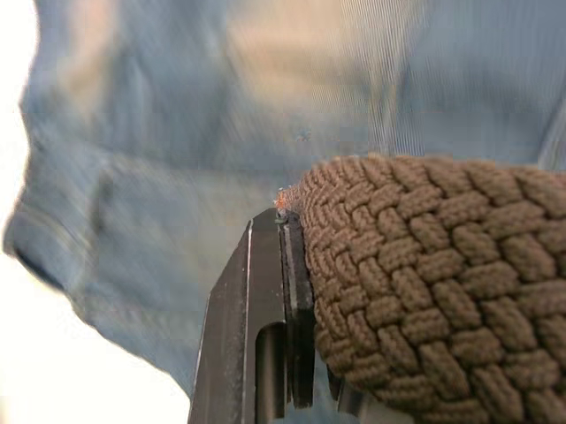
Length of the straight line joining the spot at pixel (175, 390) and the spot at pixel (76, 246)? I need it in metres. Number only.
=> 0.164
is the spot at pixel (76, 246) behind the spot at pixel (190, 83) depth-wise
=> yep
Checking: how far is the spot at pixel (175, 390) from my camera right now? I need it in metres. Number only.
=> 0.217
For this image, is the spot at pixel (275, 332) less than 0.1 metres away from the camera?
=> yep
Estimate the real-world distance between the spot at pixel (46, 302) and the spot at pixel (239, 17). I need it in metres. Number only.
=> 0.319
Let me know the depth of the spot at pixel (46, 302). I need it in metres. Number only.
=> 0.335
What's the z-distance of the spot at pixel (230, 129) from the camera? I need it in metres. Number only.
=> 0.205
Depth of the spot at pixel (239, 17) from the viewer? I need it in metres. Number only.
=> 0.210
